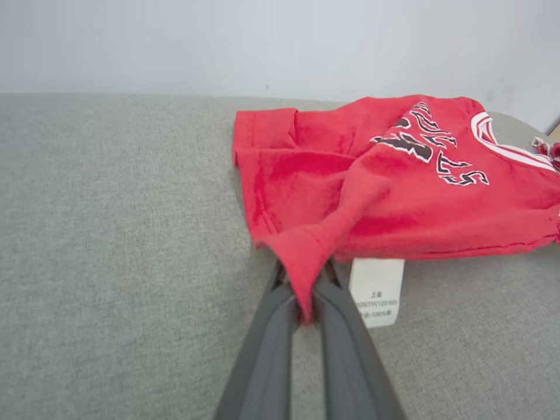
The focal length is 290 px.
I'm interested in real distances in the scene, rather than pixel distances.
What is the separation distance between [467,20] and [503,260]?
2.377 feet

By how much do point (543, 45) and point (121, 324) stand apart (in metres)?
1.238

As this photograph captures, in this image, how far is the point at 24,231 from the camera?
0.559ft

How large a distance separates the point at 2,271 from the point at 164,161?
116mm

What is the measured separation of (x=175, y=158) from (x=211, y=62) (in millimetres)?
401

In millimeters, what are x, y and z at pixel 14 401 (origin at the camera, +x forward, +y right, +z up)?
(118, -108, -78)

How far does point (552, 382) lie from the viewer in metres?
0.160

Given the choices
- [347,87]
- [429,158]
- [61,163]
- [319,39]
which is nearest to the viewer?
[61,163]

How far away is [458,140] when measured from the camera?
0.312 meters

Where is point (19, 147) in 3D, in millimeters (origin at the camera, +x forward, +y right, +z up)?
(224, -199, 48)

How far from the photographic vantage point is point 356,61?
2.112 ft

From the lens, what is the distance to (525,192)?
27.0cm

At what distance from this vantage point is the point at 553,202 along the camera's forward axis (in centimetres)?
26.9

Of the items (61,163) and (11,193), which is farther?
(61,163)

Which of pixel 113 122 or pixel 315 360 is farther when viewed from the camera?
pixel 113 122

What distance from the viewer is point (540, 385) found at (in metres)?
0.158

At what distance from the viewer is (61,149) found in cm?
22.6

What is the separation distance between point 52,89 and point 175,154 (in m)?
0.433

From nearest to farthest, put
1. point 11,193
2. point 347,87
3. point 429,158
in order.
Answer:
point 11,193
point 429,158
point 347,87

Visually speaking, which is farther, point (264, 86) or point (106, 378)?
point (264, 86)

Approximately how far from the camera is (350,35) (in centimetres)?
59.4

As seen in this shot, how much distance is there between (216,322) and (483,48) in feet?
3.166

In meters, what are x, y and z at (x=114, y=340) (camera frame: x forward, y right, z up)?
(0.138, -0.077, -0.061)
